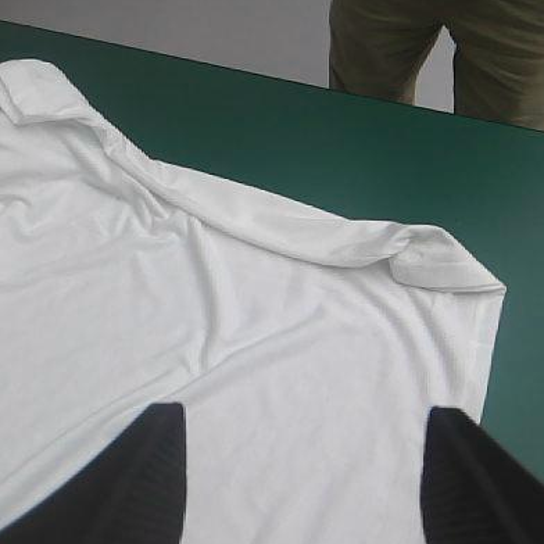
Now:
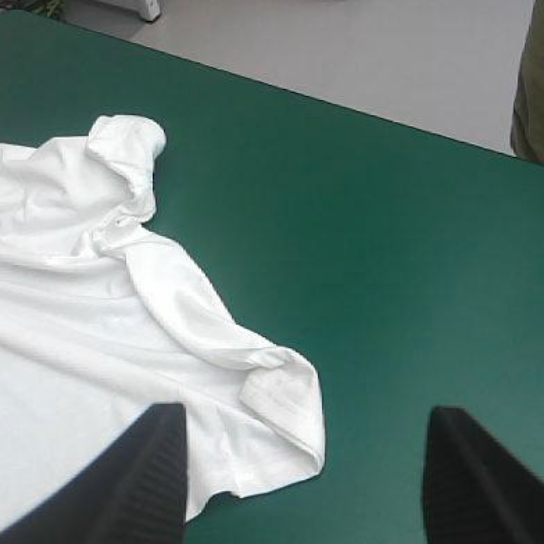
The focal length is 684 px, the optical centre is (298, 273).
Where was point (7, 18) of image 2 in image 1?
out of view
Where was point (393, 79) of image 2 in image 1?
[206, 34]
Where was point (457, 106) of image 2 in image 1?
[272, 56]
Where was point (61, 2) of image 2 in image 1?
out of view
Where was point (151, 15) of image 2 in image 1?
out of view
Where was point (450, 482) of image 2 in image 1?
on the gripper
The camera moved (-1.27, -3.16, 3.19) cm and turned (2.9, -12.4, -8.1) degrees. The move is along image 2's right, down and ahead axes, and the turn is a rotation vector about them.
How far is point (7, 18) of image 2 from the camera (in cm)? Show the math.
Same point in image 1: out of view, so can't triangulate
Depth by eye ≈ 96.0 cm
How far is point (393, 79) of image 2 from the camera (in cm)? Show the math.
Same point in image 1: (206, 34)
Lens distortion: small
With the camera's turn undone = (206, 34) rotated by (-2.9, 12.4, 8.1) degrees = (386, 72)
Shift in x = 386 - 393 = -7 px, too small to triangulate
Depth by eye ≈ 217.6 cm
